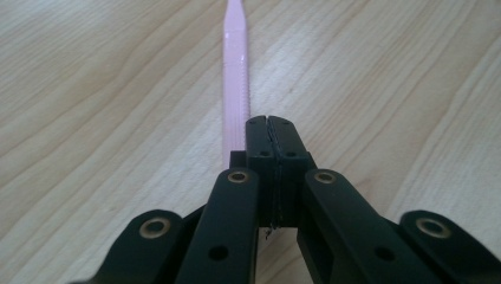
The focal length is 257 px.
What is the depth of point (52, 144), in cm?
11.6
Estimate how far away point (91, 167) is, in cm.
11.4
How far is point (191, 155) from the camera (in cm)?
11.7
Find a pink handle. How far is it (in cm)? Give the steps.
Position in the image: (235, 83)
Opposite edges: (223, 85), (248, 85)
Span in pixels = 248 − 223 = 25 px
Actual span ≈ 1.2 cm
Depth = focal length × actual span ÷ span in pixels = 257 × 1.2 ÷ 25 = 12.3 cm
